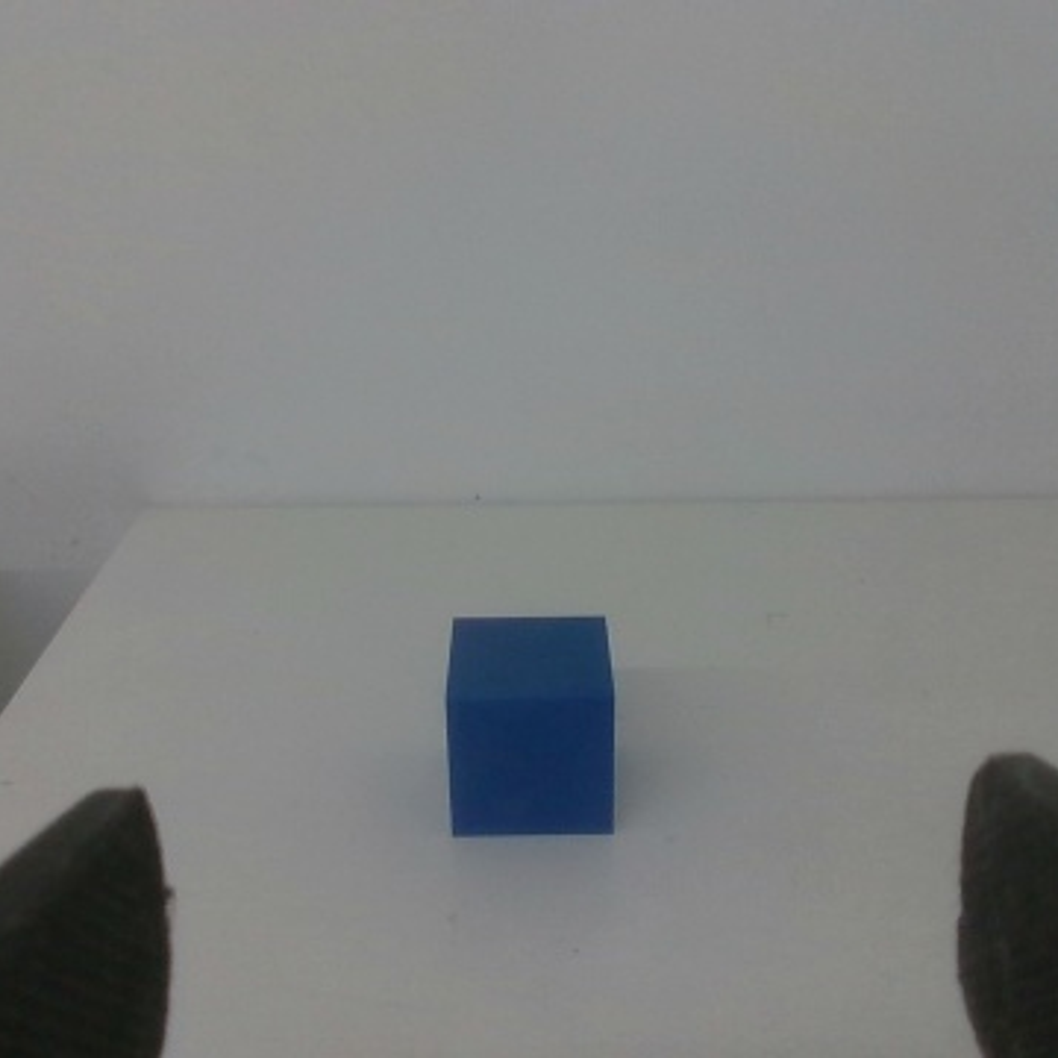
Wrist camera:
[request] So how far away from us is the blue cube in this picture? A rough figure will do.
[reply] 16 in.
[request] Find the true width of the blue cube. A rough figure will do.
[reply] 2 in.
